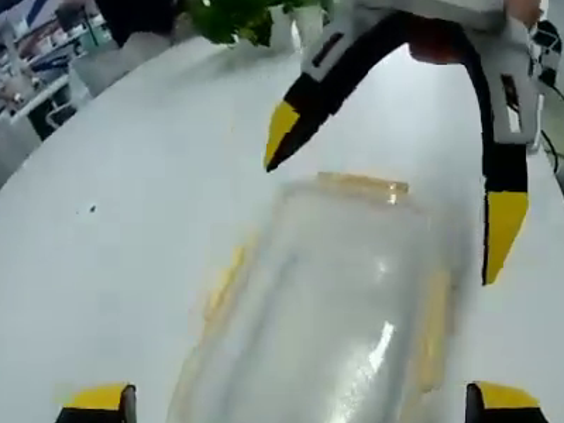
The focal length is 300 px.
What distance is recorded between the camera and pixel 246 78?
0.605m

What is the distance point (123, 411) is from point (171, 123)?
0.518m

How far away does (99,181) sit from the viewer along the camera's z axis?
1.406 feet

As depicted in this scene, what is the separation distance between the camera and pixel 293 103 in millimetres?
185

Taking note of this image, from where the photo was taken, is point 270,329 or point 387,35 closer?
point 387,35

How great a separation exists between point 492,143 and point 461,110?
366 millimetres

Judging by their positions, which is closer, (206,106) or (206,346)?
(206,346)

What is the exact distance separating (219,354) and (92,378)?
132 mm

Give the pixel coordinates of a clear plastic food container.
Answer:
[323,330]

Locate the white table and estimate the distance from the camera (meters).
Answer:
(126, 217), 0.339 meters

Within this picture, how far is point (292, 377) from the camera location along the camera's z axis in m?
0.180

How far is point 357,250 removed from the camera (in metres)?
0.245

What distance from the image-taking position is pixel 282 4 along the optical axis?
0.594 meters

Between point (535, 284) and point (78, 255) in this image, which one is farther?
point (78, 255)

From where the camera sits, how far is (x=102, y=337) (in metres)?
0.225

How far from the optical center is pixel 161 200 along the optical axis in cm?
34.6

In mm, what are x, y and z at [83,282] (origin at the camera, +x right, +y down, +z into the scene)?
(-228, 71, 278)

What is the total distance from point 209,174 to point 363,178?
0.605 ft

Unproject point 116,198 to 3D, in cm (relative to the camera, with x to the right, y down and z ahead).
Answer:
(-23.5, -2.5, 37.8)
